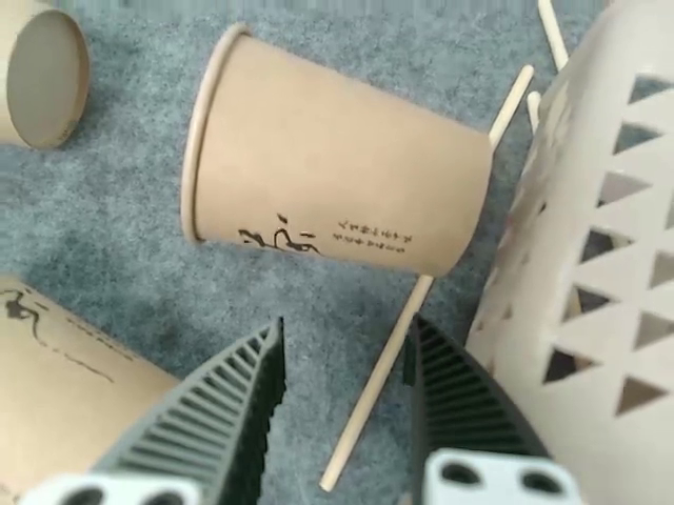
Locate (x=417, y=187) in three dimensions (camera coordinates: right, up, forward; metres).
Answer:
(0.024, 0.019, 0.140)

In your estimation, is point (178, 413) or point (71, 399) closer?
point (178, 413)

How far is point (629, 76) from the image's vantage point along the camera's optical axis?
135mm

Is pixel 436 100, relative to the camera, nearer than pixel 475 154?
No

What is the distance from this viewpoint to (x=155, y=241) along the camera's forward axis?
0.194m

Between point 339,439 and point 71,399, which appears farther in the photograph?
point 339,439

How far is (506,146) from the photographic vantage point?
0.208 metres

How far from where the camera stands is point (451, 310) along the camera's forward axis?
0.615ft

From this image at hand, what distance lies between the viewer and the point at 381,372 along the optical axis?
0.179m

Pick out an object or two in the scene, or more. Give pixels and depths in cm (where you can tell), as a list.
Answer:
- paper cup [337,169]: 13.6 cm
- basket wall [590,231]

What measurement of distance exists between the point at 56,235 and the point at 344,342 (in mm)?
125

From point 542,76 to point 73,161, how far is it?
0.695 ft

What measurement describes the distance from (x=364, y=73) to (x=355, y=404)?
0.145 m

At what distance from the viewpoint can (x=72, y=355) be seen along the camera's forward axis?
0.445 ft

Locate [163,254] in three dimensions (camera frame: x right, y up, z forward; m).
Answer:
(-0.069, 0.000, 0.193)

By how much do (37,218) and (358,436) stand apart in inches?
6.14

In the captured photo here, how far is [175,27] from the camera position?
224 mm

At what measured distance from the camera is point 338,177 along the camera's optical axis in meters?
0.137
